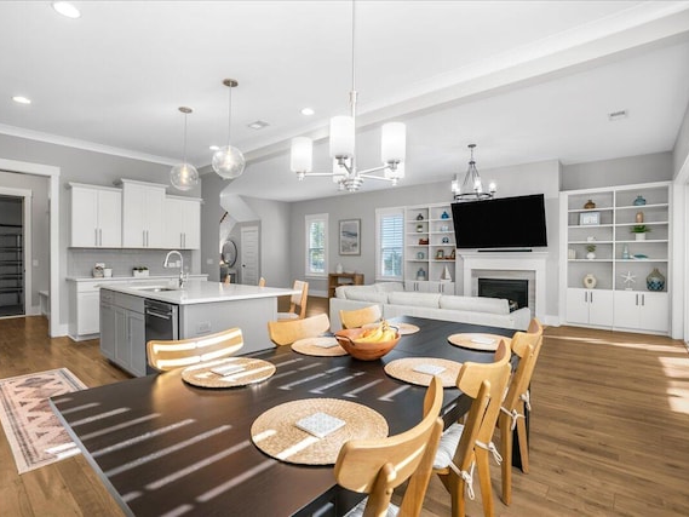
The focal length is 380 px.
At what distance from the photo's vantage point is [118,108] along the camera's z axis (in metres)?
4.30

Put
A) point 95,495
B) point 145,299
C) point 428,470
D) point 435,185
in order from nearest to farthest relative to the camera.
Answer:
1. point 428,470
2. point 95,495
3. point 145,299
4. point 435,185

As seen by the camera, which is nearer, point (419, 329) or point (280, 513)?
point (280, 513)

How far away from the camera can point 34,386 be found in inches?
134

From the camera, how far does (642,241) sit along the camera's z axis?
20.2 ft

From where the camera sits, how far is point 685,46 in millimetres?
3089

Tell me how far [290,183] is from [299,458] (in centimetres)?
803

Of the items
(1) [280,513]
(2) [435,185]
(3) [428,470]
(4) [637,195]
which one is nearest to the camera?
(1) [280,513]

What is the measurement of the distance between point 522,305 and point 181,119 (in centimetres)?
638

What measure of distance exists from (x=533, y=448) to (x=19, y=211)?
10359 mm

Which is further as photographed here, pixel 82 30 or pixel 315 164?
pixel 315 164

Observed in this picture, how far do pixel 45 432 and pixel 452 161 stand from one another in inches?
250

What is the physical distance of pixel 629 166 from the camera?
21.2ft

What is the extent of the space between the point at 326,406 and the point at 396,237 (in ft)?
26.8

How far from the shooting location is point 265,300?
3629 mm

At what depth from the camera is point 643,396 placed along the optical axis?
3403 mm

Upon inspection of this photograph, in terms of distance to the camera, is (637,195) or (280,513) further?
(637,195)

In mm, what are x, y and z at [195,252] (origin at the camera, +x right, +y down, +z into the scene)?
(-2685, -108, 6808)

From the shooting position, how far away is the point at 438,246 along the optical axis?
8381 mm

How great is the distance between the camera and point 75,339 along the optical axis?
5199 mm

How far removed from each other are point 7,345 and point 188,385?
5236 mm

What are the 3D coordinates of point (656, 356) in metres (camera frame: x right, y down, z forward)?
(3.76, 1.18, 4.69)

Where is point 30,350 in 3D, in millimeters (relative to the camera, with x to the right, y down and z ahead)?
(-3930, 1153, 4686)
